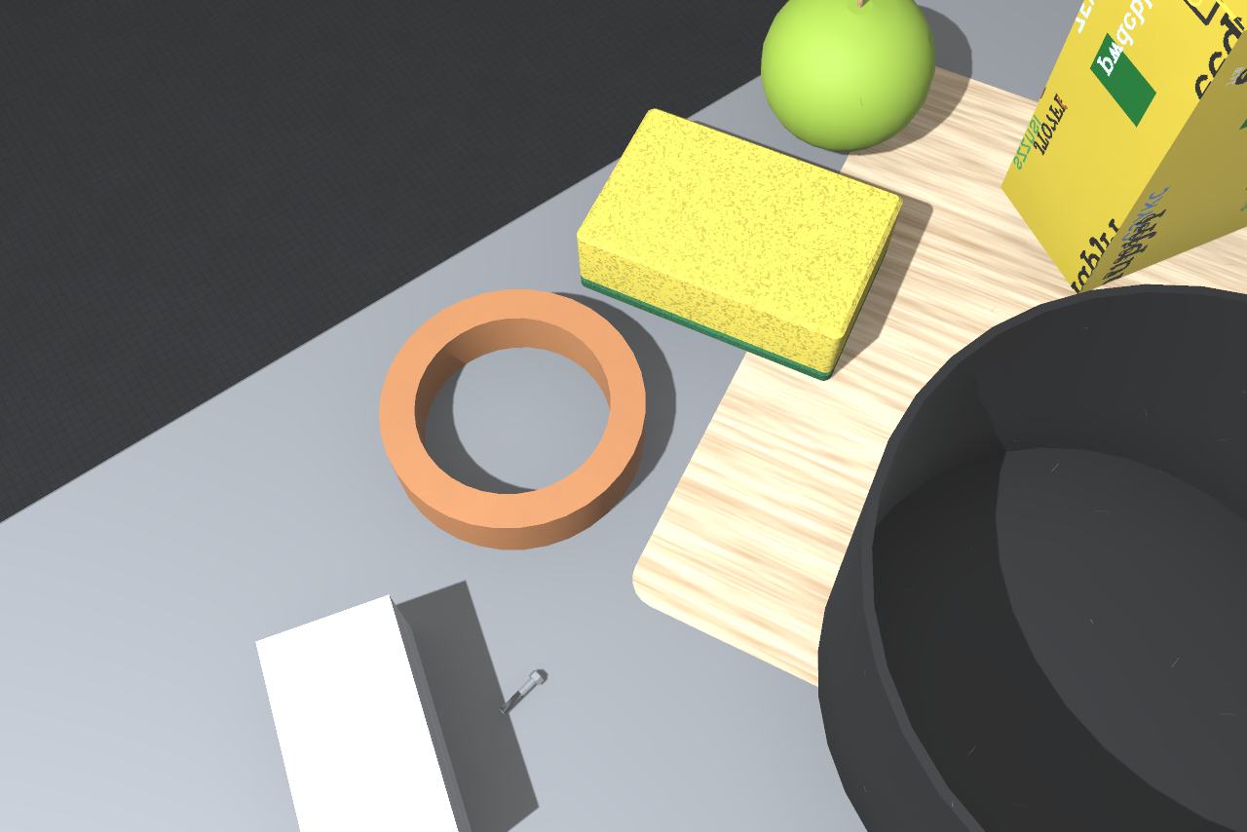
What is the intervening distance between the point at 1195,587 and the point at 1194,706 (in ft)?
0.15

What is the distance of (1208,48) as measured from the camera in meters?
0.38

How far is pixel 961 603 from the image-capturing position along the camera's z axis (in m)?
0.44

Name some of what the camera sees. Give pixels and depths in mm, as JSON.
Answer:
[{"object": "bolt", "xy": [522, 691], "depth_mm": 426}]

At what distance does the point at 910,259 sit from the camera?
507 mm

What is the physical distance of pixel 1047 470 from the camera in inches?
18.07

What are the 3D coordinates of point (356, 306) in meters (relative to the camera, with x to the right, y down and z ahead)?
(-0.342, -0.140, 1.501)

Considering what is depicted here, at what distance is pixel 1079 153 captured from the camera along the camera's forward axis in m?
0.46

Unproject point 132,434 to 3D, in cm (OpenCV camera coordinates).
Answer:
(-59.7, 2.3, 142.7)

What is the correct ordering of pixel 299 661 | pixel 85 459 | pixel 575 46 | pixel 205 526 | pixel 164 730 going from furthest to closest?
pixel 575 46
pixel 85 459
pixel 205 526
pixel 164 730
pixel 299 661

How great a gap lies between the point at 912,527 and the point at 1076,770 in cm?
10.2

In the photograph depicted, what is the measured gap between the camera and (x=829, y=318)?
452mm

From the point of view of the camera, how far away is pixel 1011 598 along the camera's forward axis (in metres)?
0.44

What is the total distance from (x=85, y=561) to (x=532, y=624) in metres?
0.18

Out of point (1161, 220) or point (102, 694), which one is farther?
point (1161, 220)

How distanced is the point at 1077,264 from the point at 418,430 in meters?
0.28

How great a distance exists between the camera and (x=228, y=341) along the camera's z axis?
1.48 meters

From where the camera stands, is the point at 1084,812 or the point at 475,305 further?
the point at 475,305
